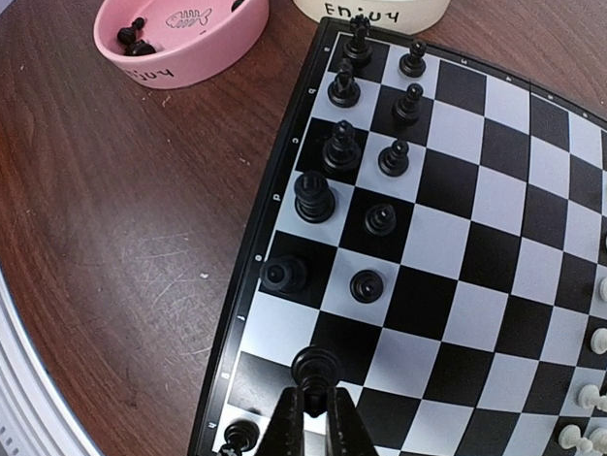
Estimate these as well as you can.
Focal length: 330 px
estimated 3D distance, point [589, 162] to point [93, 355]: 34.8 centimetres
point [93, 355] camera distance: 17.7 centimetres
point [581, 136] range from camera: 15.6 centimetres
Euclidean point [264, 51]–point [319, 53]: 4.4 centimetres
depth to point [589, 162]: 15.3 centimetres
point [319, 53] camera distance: 17.7 centimetres
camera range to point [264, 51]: 19.8 centimetres
